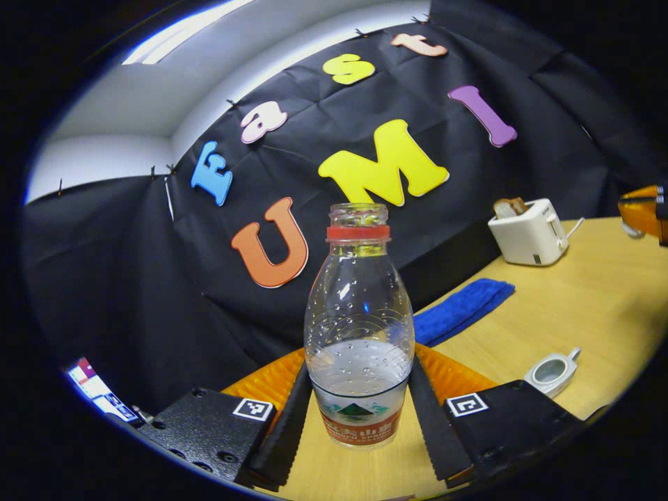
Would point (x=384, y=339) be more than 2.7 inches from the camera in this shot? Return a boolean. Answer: true
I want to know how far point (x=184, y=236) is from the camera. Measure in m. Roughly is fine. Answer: Estimated at 0.81 meters.
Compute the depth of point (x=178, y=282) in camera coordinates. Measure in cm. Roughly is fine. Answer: About 70 centimeters from the camera.
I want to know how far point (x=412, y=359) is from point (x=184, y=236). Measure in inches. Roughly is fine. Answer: They're about 40 inches apart.
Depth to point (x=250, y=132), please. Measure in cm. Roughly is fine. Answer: The depth is 75 centimeters.
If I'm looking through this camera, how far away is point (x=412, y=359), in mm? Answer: Roughly 97 millimeters from the viewpoint.
